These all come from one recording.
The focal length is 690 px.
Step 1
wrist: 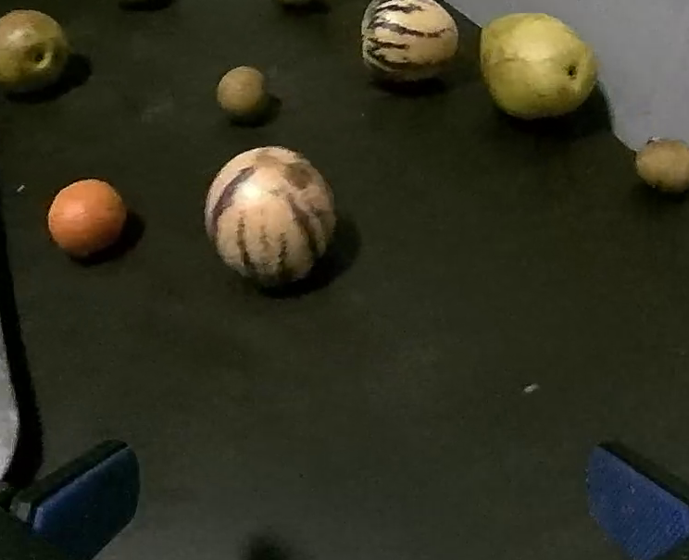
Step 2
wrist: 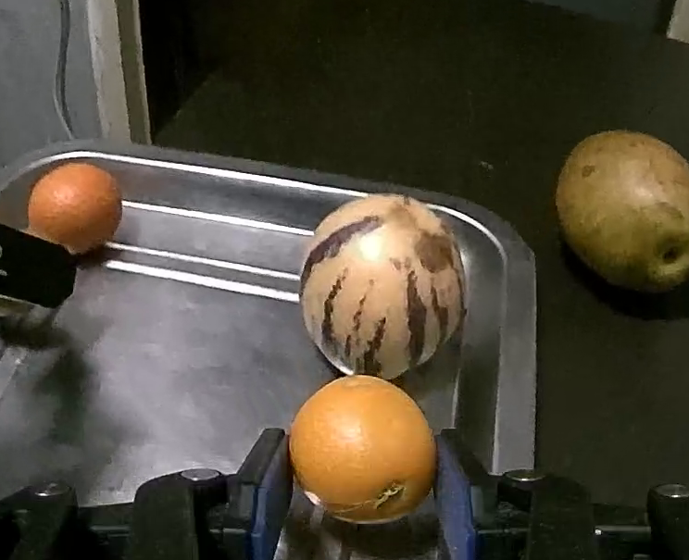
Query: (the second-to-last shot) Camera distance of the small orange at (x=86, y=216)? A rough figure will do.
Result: 28 cm
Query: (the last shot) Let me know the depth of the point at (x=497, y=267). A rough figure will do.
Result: 23 cm
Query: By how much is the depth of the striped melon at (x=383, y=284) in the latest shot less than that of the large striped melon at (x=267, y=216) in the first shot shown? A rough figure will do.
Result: 7 cm
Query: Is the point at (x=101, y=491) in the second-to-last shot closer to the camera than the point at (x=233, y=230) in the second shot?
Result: yep
